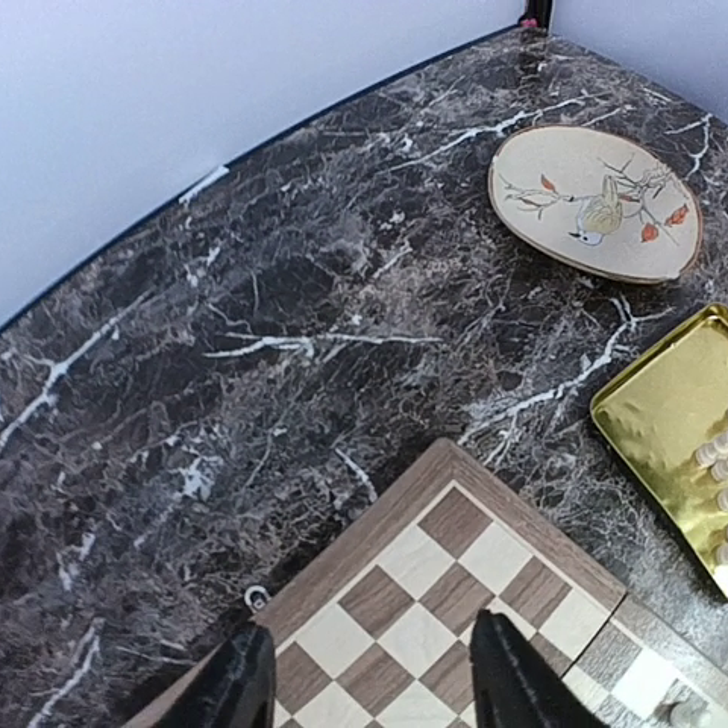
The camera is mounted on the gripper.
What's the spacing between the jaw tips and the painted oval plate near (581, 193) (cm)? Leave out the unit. 43.2
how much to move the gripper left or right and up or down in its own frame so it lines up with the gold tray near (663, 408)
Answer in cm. right 20.7, down 7.1
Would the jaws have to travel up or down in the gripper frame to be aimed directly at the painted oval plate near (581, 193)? up
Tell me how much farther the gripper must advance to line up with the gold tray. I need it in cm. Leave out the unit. 22.1
